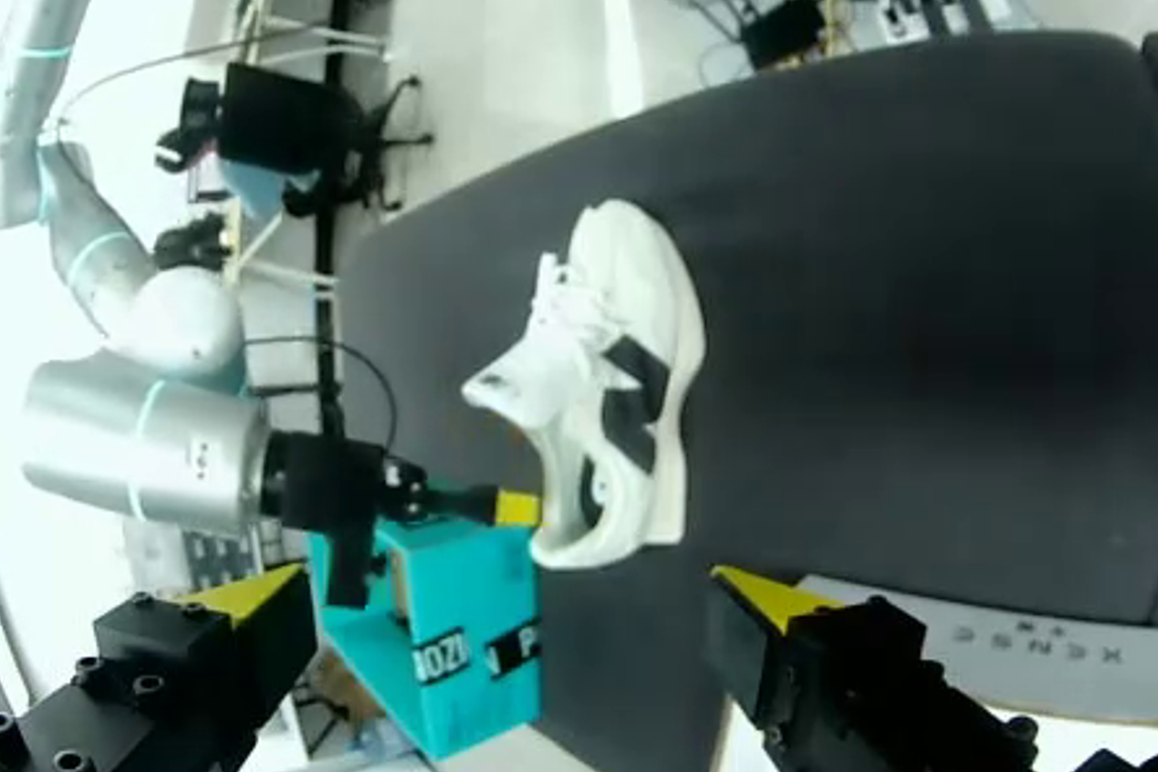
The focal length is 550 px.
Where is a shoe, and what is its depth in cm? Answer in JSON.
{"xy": [616, 382], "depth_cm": 40.0}
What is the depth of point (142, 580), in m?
2.33
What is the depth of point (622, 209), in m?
0.42
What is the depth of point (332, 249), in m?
3.27
